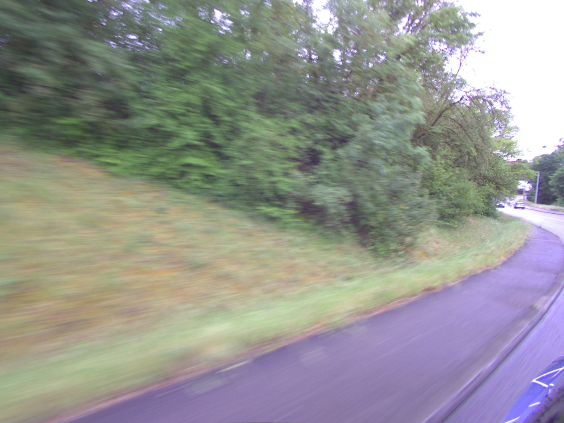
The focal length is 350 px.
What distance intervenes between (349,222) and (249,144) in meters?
3.52

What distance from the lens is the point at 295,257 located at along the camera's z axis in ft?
23.5

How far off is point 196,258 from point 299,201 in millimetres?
3887

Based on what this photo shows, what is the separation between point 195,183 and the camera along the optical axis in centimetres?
784

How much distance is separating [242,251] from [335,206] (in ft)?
9.77

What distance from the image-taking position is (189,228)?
654 centimetres

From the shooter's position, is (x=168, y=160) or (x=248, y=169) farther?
(x=248, y=169)

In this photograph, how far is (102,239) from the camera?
5.19 meters

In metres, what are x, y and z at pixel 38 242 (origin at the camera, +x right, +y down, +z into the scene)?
(-3.30, 0.41, 4.59)

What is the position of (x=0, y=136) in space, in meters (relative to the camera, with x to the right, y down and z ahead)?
(-5.77, -1.49, 6.86)

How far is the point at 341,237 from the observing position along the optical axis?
29.0ft

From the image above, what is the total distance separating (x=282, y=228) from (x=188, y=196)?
2.26m

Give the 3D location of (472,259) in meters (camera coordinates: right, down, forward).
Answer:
(4.26, 1.05, 8.10)

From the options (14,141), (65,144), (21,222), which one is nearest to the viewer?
(21,222)

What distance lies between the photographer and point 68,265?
14.7ft

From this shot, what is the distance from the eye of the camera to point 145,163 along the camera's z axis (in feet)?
25.5

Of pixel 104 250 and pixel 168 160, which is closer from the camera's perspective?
pixel 104 250

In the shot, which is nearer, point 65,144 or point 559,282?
point 559,282

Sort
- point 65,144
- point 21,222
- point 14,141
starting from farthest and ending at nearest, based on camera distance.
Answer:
point 65,144, point 14,141, point 21,222

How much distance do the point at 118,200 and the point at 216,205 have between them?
2.16m

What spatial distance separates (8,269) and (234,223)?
13.5 feet

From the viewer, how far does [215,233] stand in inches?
266

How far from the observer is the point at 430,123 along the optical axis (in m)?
19.6
